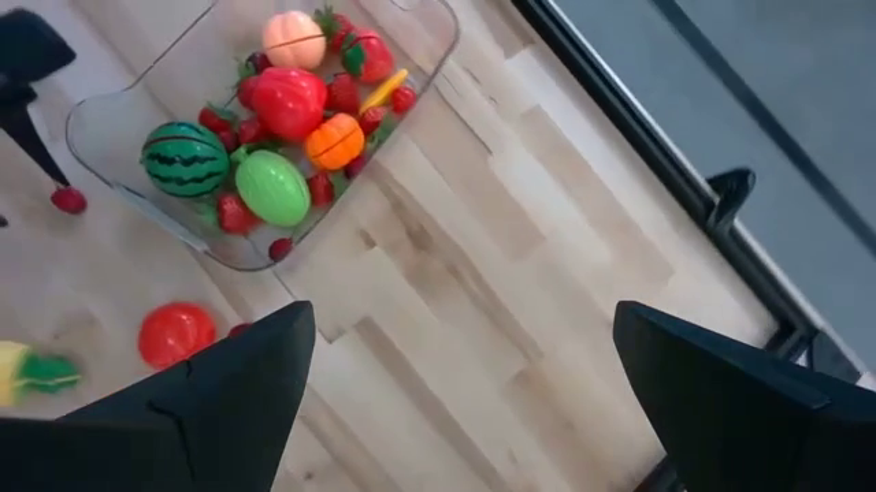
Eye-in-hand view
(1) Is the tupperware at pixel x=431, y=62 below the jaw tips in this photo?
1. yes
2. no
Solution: 2
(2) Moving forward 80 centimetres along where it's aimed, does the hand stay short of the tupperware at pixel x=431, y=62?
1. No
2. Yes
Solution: 1
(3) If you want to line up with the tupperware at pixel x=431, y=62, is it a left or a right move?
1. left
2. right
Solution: 1
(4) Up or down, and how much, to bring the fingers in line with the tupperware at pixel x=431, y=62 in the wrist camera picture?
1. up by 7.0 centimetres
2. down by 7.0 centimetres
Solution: 1
